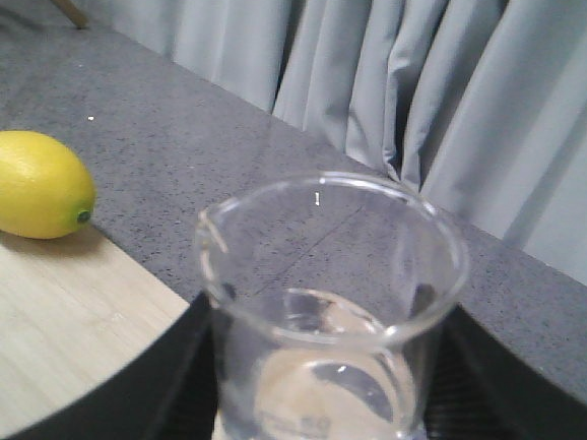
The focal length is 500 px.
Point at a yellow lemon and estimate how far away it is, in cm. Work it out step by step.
Pixel: (46, 183)
Endpoints: (47, 135), (47, 238)
Size in pixels = 238 - 135 = 103 px
Physical size ≈ 6.6 cm
Depth = focal length × physical size / size in pixels = 500 × 6.6 / 103 = 32.0 cm
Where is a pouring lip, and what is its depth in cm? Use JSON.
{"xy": [398, 332], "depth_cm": 10.2}
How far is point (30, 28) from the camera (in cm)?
68.2
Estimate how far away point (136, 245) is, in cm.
38.0
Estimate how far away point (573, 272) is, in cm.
54.0
